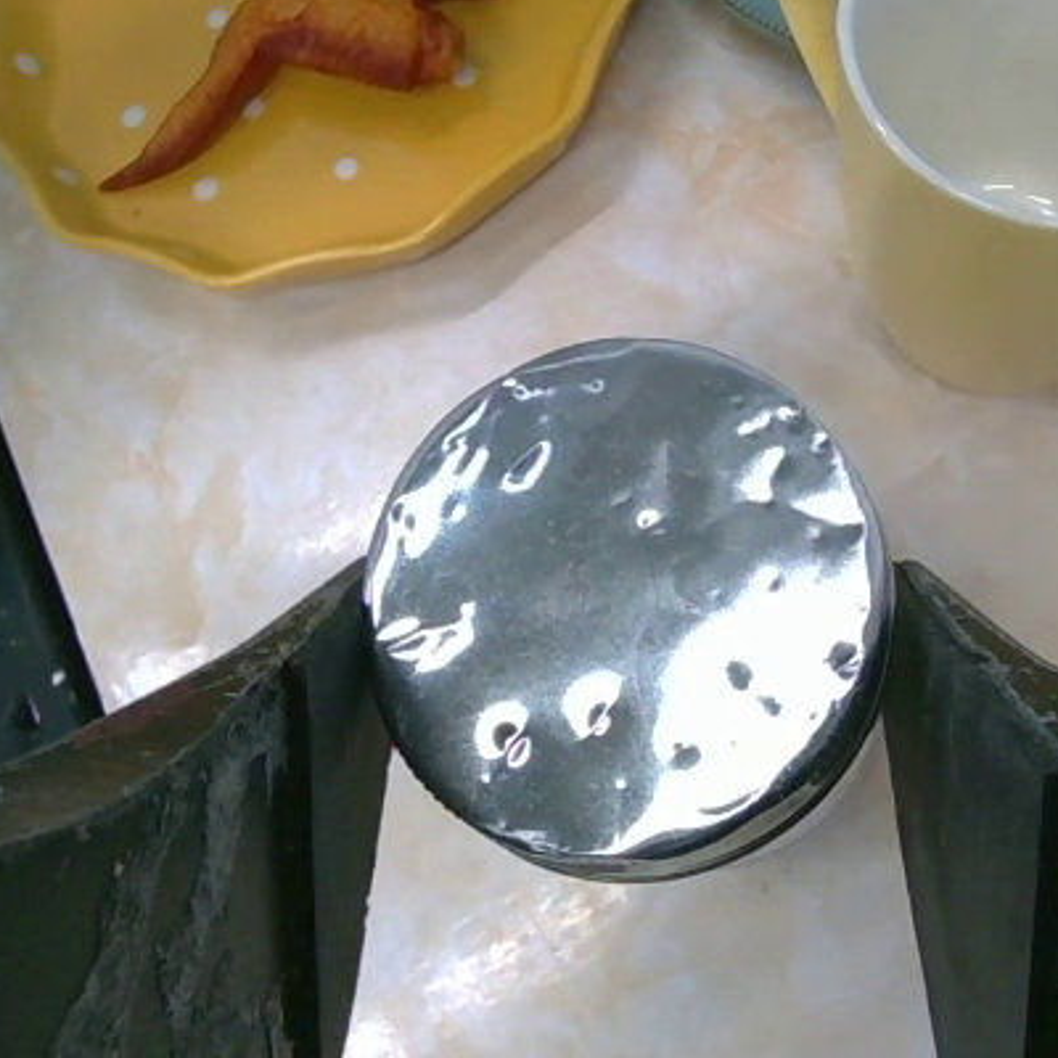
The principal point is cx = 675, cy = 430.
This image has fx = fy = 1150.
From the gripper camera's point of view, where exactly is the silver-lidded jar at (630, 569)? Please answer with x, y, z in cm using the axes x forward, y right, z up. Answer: [12.2, -0.5, -1.5]
